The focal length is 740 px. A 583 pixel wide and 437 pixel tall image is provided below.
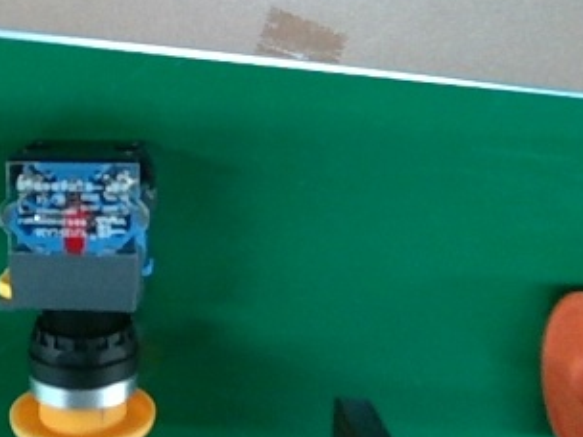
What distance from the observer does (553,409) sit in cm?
21.8

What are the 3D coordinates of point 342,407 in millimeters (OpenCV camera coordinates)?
(9, 36, 150)

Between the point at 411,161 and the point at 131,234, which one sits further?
the point at 411,161

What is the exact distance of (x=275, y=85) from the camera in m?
0.196

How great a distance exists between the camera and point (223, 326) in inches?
8.32

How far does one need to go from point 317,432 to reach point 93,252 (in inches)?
3.58

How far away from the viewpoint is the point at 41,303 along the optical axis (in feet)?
0.563

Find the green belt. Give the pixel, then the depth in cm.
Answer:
(415,242), 21.2 cm

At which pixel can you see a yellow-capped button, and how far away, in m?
[75, 307], 0.173 m

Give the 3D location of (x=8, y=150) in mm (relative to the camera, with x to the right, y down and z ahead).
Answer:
(-76, -18, 191)

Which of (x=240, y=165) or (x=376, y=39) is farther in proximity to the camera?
(x=376, y=39)

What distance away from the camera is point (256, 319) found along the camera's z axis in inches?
8.35

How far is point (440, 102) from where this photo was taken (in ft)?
0.666

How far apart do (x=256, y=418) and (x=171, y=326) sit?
0.037 m

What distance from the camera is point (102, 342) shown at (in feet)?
0.581

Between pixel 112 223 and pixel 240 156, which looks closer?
pixel 112 223

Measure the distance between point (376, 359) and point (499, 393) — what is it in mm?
36

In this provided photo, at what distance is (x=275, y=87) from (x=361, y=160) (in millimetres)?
31

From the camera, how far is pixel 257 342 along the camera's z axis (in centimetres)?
21.4
